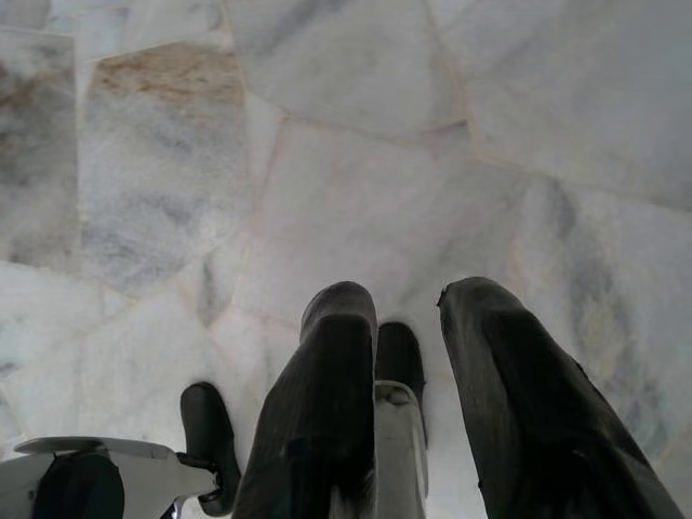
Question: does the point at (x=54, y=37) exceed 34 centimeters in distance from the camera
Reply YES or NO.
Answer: YES

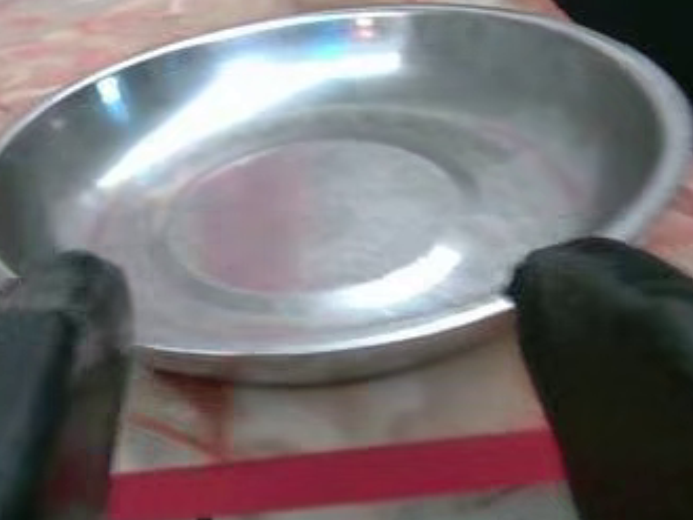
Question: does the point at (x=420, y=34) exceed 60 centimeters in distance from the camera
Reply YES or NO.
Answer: NO

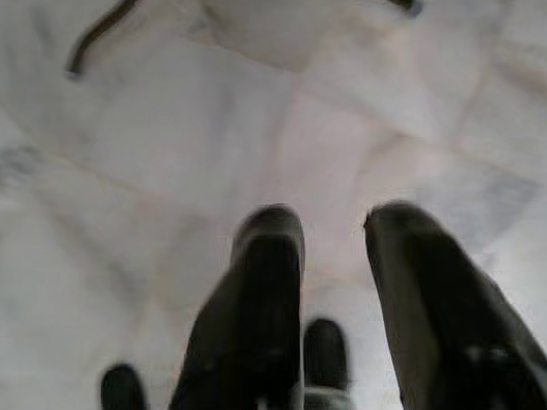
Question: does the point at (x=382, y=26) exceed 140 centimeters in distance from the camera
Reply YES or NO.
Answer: NO

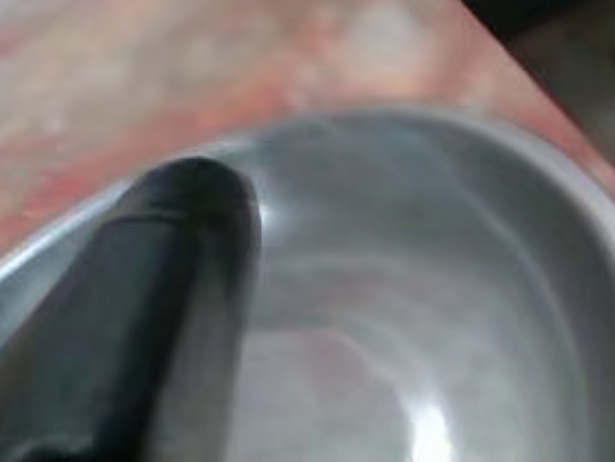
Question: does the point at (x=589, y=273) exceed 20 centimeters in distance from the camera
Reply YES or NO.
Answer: NO

